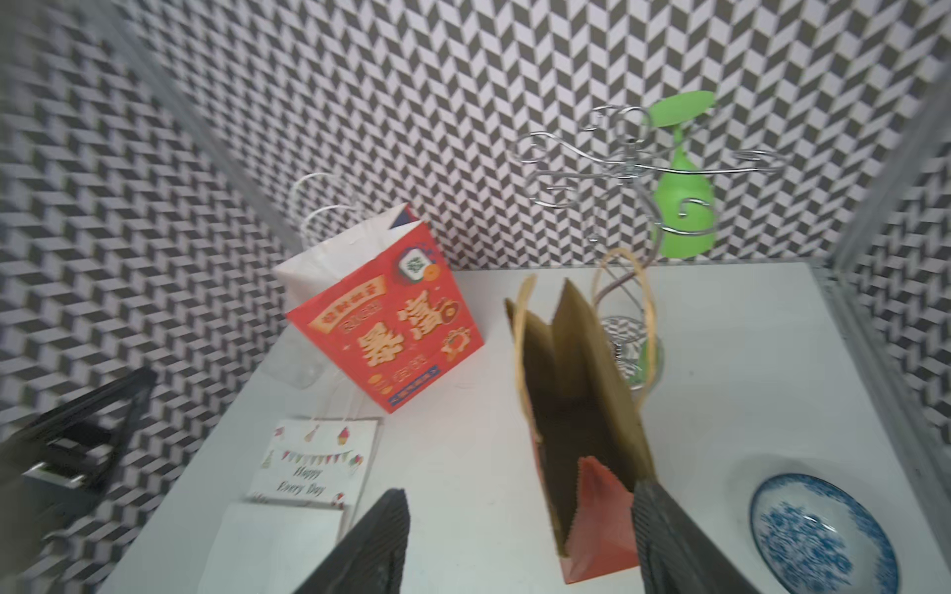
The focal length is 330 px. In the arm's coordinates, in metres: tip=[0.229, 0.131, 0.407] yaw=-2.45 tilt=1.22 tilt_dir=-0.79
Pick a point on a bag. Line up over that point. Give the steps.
Bag: pixel (388, 320)
Going straight down, the gripper lands: below the image
Error right in the image ≈ -0.234 m
Error up in the image ≈ 0.304 m
Image right, in the arm's axes = (cos(yaw), sin(yaw)) = (cos(-2.45), sin(-2.45)) = (-0.770, -0.638)
Image up, in the arm's axes = (-sin(yaw), cos(yaw)) = (0.638, -0.770)
Move = error right × image right + error up × image up = -0.234 × (-0.770, -0.638) + 0.304 × (0.638, -0.770) = (0.374, -0.085) m
Target = tip + move = (0.229, 0.131) + (0.374, -0.085) = (0.603, 0.046) m
Distance to move = √(0.374² + (-0.085)²) = 0.384 m
Lined up before moving (within 0.02 m)? 0.384 ≥ 0.02, so no
